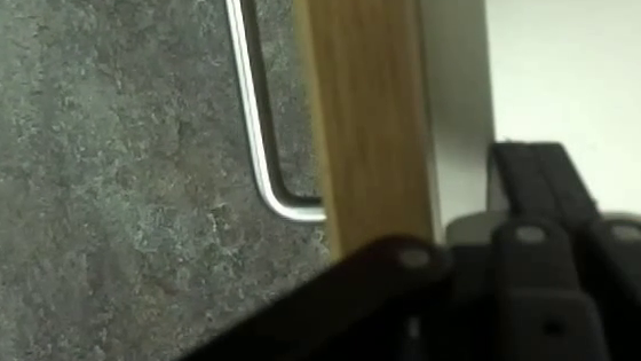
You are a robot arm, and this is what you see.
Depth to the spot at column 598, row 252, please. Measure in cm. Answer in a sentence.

The spot at column 598, row 252 has a depth from the camera of 12.3 centimeters.

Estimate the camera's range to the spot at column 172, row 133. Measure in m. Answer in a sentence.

The spot at column 172, row 133 appears at a camera distance of 1.093 meters.

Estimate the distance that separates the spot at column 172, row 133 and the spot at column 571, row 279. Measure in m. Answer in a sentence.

A string stretched from the spot at column 172, row 133 to the spot at column 571, row 279 would measure 1.006 meters.

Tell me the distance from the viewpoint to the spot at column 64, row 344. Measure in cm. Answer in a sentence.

From the viewpoint of this photo, the spot at column 64, row 344 is 125.0 centimeters away.

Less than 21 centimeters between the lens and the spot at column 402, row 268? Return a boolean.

true

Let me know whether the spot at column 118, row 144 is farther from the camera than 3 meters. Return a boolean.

false

